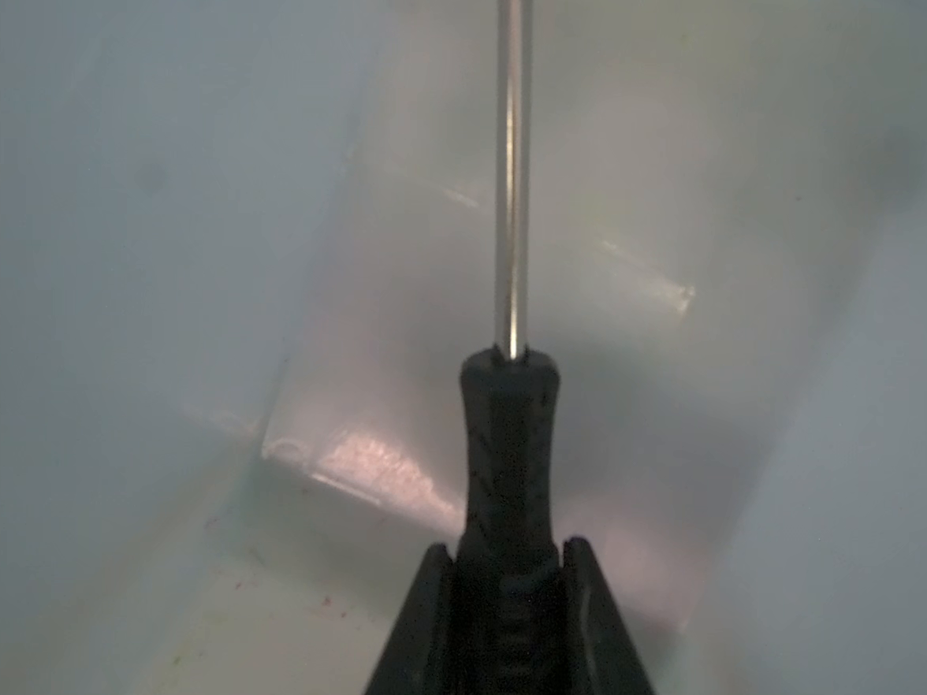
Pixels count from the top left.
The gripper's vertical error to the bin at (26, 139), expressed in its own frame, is 0.061 metres up.
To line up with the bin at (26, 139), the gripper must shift left.
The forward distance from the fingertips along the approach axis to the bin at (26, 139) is 0.048 metres.
